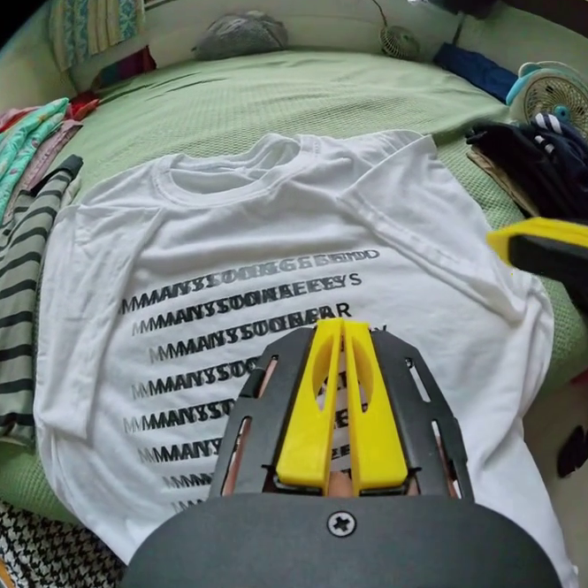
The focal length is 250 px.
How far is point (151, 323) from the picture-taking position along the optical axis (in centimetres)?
23.0

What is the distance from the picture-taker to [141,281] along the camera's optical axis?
0.828ft

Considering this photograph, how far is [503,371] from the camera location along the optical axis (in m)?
0.18

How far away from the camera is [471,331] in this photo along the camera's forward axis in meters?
0.20

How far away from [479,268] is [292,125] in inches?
15.35

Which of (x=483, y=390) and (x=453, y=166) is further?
(x=453, y=166)

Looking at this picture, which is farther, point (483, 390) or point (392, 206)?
point (392, 206)

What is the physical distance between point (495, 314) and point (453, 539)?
255mm

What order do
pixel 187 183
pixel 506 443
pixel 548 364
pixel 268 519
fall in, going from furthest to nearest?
pixel 187 183, pixel 548 364, pixel 506 443, pixel 268 519

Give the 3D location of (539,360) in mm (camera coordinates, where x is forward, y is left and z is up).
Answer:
(185, -282, -67)

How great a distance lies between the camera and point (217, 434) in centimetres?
18.6

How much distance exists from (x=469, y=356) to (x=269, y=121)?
0.49 m

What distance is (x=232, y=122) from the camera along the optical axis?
413mm

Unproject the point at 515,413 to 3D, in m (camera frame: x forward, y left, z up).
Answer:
(0.160, -0.218, -0.114)

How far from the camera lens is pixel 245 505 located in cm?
4.5

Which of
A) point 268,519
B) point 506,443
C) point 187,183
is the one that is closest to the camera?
point 268,519

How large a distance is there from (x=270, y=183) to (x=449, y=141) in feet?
1.23

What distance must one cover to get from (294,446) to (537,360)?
0.30 m

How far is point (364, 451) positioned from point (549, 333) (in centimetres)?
32.2

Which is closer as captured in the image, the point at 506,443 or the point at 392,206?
the point at 506,443

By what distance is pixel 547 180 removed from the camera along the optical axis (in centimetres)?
22.1

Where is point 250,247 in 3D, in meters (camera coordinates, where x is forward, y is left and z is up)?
(0.258, 0.045, 0.048)

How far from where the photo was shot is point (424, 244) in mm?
253
